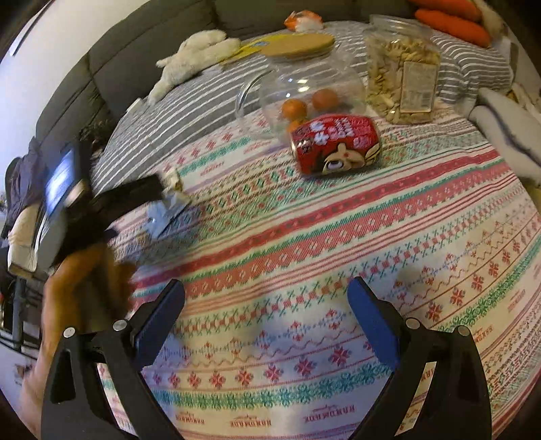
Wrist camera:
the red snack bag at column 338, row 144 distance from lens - 7 in.
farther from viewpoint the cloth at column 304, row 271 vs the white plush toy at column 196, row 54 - The white plush toy.
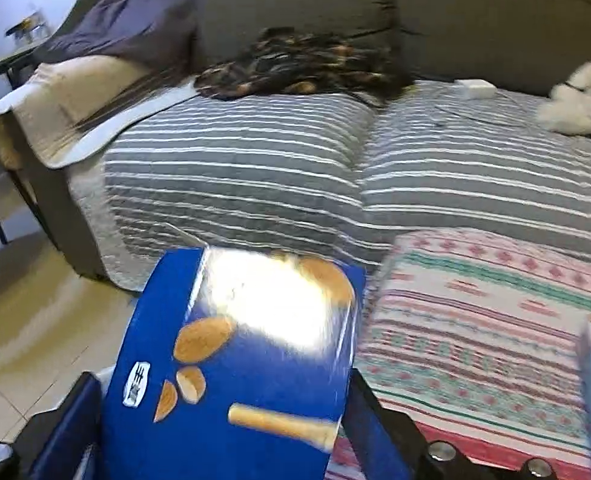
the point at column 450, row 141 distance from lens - 17 in.
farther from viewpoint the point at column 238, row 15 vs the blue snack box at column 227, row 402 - The point at column 238, row 15.
